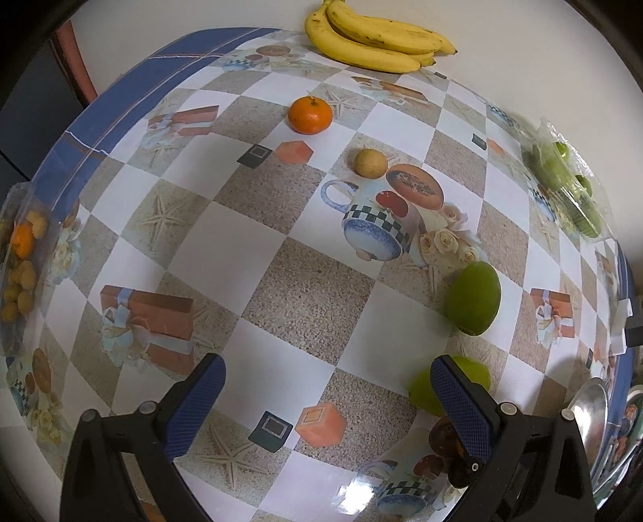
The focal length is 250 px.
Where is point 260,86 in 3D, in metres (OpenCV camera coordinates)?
(-0.072, -0.217, 0.201)

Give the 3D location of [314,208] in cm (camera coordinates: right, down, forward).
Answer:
(-0.8, -5.3, 17.0)

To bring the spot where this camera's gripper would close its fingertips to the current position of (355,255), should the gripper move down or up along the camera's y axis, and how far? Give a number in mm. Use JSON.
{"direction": "up", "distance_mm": 53}

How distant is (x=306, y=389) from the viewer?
5.51 inches

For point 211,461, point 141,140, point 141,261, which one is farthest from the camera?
point 141,140

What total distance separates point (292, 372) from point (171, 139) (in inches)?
9.29

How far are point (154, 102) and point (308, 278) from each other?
305 millimetres

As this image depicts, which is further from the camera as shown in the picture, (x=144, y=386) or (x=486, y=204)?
(x=486, y=204)

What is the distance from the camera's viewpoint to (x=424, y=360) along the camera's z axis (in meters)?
0.15

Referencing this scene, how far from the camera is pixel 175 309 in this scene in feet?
0.47

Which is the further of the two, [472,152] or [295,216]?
[472,152]

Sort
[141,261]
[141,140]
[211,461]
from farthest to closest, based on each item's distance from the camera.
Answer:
1. [141,140]
2. [141,261]
3. [211,461]

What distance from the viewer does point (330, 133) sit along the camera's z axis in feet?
0.62

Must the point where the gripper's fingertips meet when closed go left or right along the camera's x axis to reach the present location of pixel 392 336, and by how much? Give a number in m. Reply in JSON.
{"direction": "right", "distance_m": 0.044}

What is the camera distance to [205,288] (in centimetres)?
14.9

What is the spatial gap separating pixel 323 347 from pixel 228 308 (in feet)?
0.21

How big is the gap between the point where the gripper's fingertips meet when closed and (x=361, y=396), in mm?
44

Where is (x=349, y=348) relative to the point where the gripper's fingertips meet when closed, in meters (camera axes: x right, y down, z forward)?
(0.015, 0.006, 0.018)

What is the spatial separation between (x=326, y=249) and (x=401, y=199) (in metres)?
0.07

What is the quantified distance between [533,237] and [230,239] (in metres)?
0.28

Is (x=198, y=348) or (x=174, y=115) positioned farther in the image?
(x=174, y=115)

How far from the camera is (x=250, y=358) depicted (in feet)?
0.46

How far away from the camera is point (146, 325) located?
0.14 metres

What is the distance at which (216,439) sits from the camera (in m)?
0.12

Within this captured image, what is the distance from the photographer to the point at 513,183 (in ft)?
0.66

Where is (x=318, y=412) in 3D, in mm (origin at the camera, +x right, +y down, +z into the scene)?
(-5, 80, 137)

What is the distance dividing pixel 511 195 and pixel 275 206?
23.8 cm
